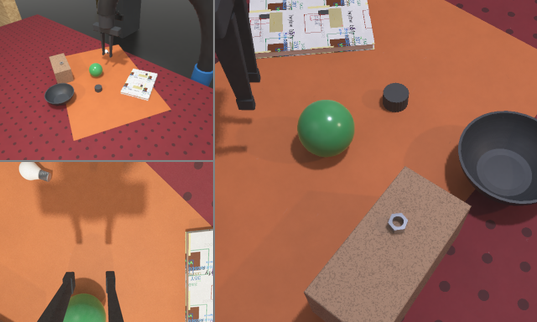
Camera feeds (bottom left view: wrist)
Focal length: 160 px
gripper-frame up/down to the ball at (x=85, y=309) = 5.5 cm down
fingertip-to-bulb at (x=33, y=172) distance = 14.4 cm
lateral move to align with the ball at (x=85, y=309) = 1.0 cm to the left
tool tip to the ball at (x=85, y=309) along axis = 2.2 cm
